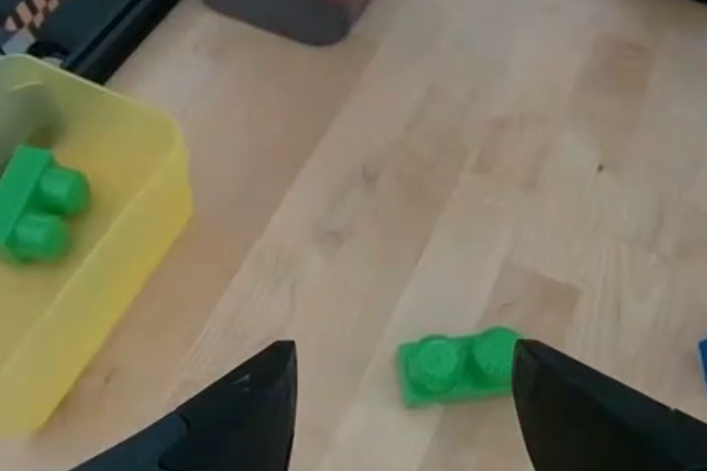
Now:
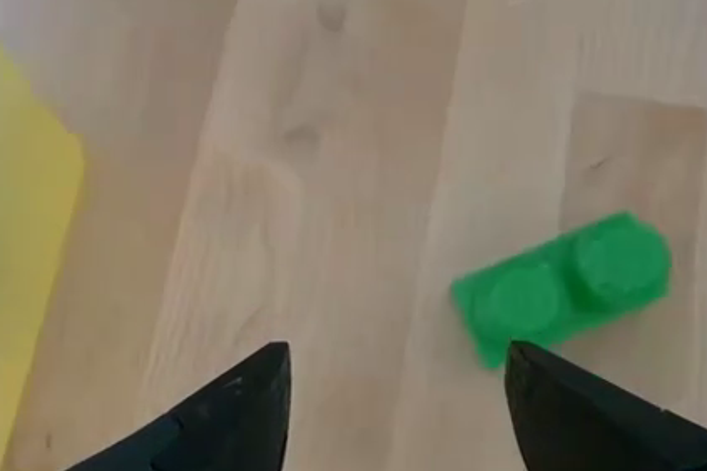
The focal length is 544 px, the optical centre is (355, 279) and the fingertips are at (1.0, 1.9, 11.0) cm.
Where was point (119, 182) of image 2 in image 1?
[208, 232]
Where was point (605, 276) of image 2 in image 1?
[489, 361]
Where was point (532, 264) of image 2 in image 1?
[449, 340]
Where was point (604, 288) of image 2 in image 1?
[487, 368]
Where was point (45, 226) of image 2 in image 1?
[159, 244]
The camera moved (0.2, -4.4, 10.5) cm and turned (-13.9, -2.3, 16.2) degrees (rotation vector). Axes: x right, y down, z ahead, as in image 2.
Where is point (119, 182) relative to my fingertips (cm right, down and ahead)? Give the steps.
In image 1: (208, 232)
Lens distortion: small
Without the rotation = (208, 232) rotated by (13.9, 2.3, -16.2) degrees = (199, 139)
Disparity in x = 199 - 119 = 80 px
Pixels from centre = 199 - 355 = -156 px
Depth = (focal length · move right - pixels from centre · move ahead) / disparity = (544 · 0.2 - (-156) · 10.5) / 80 = (108.8 - (-1638)) / 80 = 1746.8 / 80 = 21.8 cm
Right of the camera = (x - centre x) · depth / focal length = (119 - 355) · 21.8 / 544 = -9.5 cm
Down from the camera = (y - centre y) · depth / focal length = (182 - 279) · 21.8 / 544 = -3.9 cm
Offset = (right, down, depth) - fingertips = (-9.5, -3.9, 21.8) - (1.0, 1.9, 11.0) = (-10.5, -5.8, 10.8) cm
Is that point where the fingertips would close? no
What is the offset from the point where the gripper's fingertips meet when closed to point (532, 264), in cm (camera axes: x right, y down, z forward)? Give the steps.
In image 1: (449, 340)
Lens distortion: small
Without the rotation = (449, 340) rotated by (13.9, 2.3, -16.2) degrees = (467, 177)
Disparity in y = 177 - 264 = -87 px
Pixels from centre = 177 - 279 = -102 px
Depth = (focal length · move down - pixels from centre · move ahead) / disparity = (544 · (-4.4) - (-102) · 10.5) / (-87) = (-2393.6 - (-1071)) / (-87) = -1322.6 / (-87) = 15.2 cm
Right of the camera = (x - centre x) · depth / focal length = (532 - 355) · 15.2 / 544 = 4.9 cm
Down from the camera = (y - centre y) · depth / focal length = (264 - 279) · 15.2 / 544 = -0.4 cm
Offset = (right, down, depth) - fingertips = (4.9, -0.4, 15.2) - (1.0, 1.9, 11.0) = (3.9, -2.3, 4.2) cm
Is that point where the fingertips would close? no
